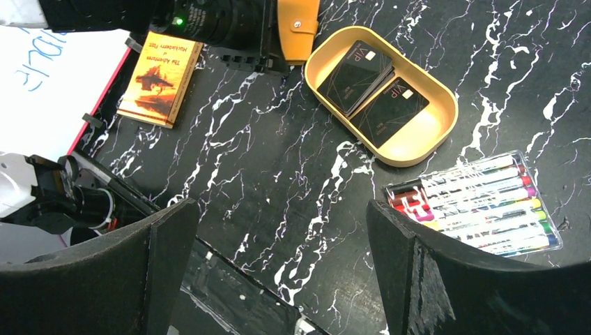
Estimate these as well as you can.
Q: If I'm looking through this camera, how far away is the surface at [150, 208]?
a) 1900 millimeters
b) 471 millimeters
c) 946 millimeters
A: b)
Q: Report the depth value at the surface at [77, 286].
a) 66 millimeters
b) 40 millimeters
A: a)
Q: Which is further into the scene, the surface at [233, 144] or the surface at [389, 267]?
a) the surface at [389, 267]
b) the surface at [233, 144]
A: b)
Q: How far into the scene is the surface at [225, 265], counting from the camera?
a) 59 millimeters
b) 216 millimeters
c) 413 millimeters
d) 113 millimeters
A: c)
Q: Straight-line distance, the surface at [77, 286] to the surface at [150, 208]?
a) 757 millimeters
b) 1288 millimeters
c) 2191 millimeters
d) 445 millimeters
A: d)
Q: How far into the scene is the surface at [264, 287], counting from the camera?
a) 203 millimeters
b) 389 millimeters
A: b)
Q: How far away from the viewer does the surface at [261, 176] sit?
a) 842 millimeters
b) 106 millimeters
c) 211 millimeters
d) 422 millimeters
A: d)
